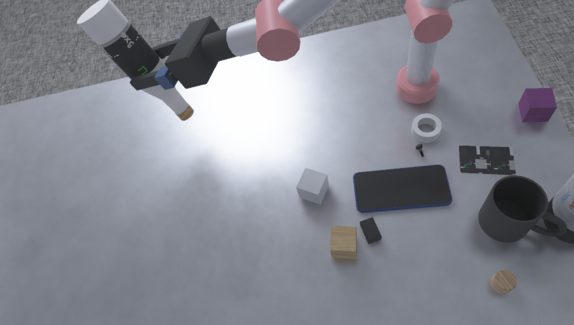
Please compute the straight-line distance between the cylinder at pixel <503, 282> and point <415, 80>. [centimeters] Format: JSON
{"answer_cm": 36.5}
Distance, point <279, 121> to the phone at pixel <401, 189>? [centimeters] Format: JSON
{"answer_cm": 27.0}
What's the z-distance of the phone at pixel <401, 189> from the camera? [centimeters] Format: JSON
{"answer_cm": 70.6}
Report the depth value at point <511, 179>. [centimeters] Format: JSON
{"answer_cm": 61.3}
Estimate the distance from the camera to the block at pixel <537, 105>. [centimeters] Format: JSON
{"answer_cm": 70.5}
